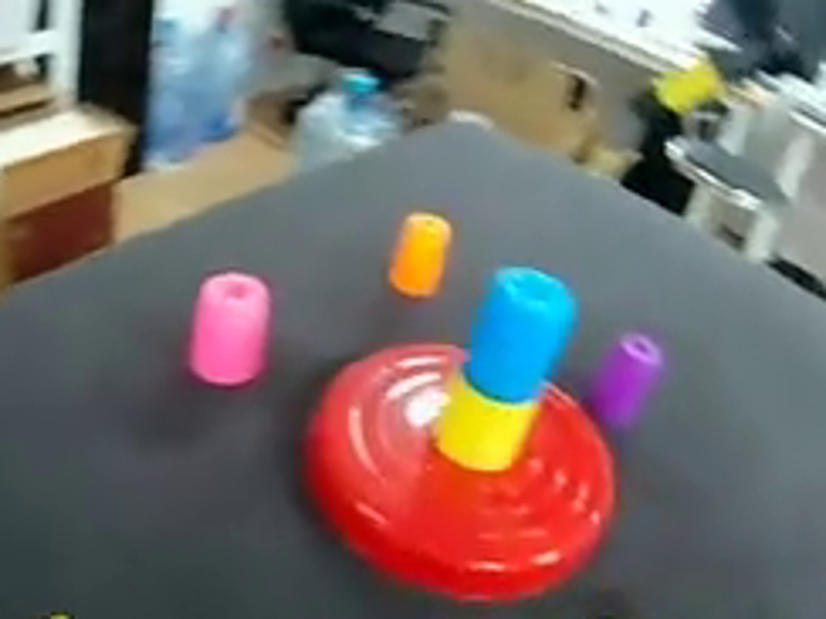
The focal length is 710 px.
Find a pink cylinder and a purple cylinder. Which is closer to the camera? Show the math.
Pink cylinder: at (231, 312), depth ≈ 39.5 cm
Purple cylinder: at (631, 370), depth ≈ 44.4 cm
Comparison: 39.5 < 44.4
Closer to the camera: pink cylinder
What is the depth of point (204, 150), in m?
2.473
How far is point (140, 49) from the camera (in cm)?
197.0
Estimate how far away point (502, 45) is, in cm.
223.7
